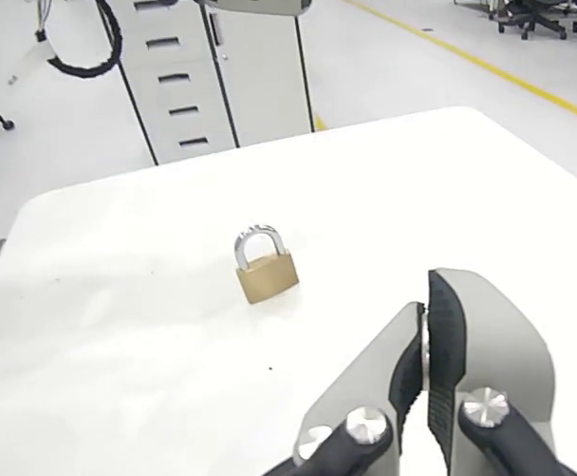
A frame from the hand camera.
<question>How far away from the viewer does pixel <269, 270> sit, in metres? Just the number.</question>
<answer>0.375</answer>
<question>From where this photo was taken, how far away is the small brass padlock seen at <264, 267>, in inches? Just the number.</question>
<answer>14.6</answer>
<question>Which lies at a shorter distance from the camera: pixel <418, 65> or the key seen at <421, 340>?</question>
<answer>key seen at <421, 340></answer>
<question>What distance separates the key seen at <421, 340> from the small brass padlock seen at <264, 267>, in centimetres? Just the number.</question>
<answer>27.5</answer>
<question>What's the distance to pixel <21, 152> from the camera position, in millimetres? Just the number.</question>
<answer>2972</answer>
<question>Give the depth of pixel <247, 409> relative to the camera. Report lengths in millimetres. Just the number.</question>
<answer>293</answer>
